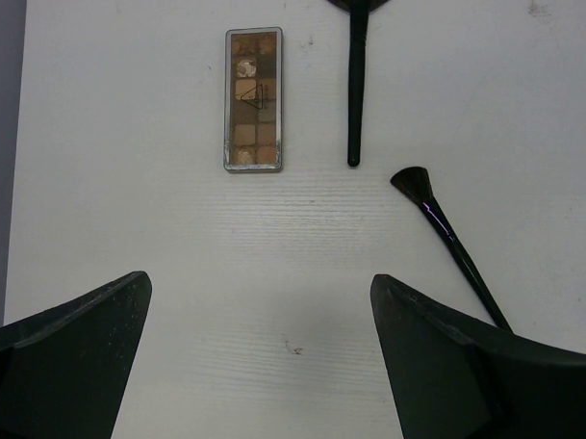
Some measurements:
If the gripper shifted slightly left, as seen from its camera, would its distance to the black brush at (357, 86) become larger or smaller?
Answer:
Larger
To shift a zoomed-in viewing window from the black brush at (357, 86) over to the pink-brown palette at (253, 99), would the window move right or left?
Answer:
Left
